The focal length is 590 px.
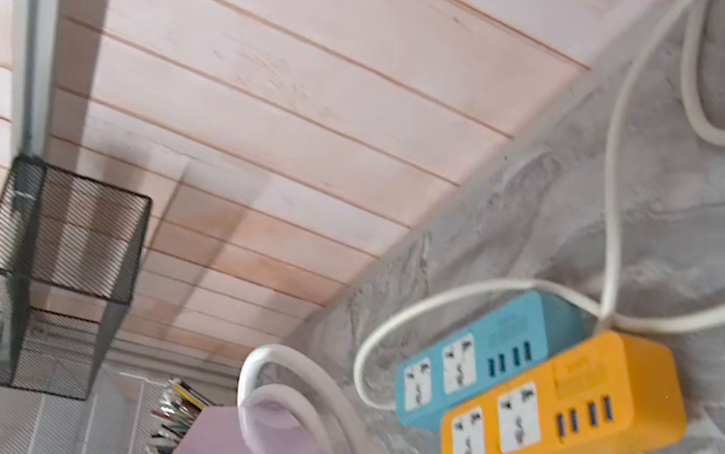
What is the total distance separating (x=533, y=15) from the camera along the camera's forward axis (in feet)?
1.579

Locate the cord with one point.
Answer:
[303, 360]

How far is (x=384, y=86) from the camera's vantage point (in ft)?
1.741

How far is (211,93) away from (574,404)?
377 mm

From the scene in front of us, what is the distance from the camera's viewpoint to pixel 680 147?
1.264 ft

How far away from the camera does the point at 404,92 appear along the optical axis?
53.5 cm

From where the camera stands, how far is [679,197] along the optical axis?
0.373 metres

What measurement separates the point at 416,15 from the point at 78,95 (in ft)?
0.991

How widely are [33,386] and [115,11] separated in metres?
0.485

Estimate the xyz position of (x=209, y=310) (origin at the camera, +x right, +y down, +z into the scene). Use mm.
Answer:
(-224, 112, 816)

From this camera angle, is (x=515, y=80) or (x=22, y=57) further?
(x=515, y=80)

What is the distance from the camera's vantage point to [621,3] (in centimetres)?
47.2

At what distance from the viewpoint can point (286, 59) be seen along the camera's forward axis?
0.508 meters

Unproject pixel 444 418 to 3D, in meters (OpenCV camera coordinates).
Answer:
(0.057, 0.134, 0.445)

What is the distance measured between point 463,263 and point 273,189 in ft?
0.694

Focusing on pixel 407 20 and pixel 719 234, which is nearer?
pixel 719 234

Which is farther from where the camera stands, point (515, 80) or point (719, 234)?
point (515, 80)

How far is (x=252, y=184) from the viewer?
622 millimetres
